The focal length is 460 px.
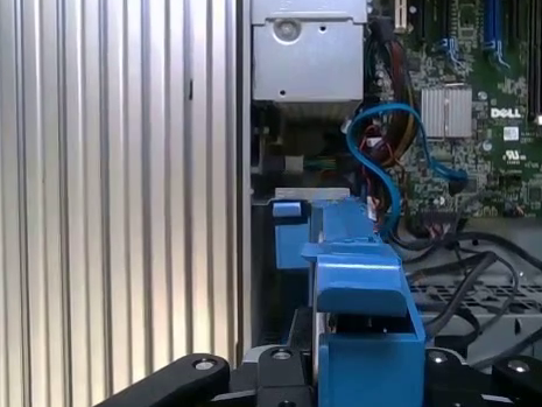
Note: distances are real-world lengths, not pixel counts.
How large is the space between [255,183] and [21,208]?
28.0cm

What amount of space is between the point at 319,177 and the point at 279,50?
0.114m

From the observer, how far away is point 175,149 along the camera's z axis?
43.4 centimetres

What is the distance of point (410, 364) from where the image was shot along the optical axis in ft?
0.315

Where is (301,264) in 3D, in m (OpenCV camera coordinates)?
(0.018, 0.036, 0.275)

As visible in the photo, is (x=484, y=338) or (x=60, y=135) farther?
(x=60, y=135)

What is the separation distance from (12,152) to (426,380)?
449 millimetres

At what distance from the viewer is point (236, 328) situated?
44.2 centimetres

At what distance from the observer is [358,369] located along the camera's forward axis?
0.319ft

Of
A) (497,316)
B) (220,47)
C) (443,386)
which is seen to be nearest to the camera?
(443,386)

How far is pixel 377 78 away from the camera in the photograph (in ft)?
1.228

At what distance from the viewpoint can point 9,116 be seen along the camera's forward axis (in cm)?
44.2

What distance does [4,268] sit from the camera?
458mm

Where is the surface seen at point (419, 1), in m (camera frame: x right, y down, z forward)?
(0.128, -0.175, 0.383)

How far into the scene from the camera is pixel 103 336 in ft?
1.468

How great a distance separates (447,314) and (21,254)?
393 mm

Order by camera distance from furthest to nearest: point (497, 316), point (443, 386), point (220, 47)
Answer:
point (220, 47), point (497, 316), point (443, 386)

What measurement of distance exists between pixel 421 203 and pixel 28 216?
0.361 meters

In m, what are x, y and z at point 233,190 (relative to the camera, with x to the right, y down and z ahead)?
(-0.034, -0.012, 0.434)

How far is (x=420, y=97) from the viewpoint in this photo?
390 millimetres

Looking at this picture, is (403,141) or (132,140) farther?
(132,140)

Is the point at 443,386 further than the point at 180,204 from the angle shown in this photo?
No

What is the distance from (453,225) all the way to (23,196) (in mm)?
398
